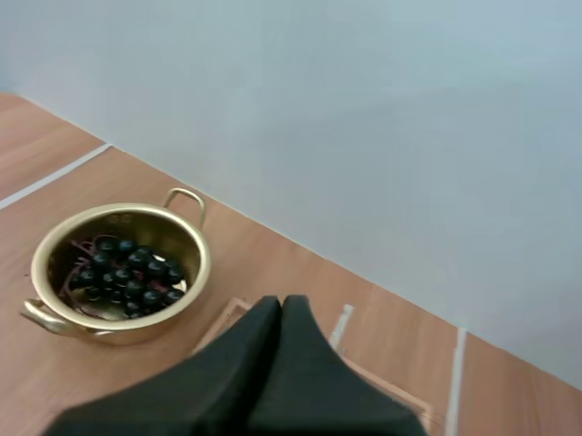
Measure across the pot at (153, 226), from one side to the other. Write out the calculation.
True size ≈ 15.6 cm
Opposite edges: (100, 206), (133, 342)
Apparent size = √((133 - 100)² + (342 - 206)²) = 140 px
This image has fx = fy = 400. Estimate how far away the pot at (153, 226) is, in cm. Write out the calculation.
Depth = focal length × true size / apparent size = 400 × 15.6 / 140 = 44.6 cm
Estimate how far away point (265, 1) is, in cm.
41.7
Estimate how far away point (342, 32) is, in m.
0.406
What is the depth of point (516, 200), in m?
0.439
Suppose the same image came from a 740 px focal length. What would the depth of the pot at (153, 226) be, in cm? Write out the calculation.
Depth = focal length × true size / apparent size = 740 × 15.6 / 140 = 82.5 cm
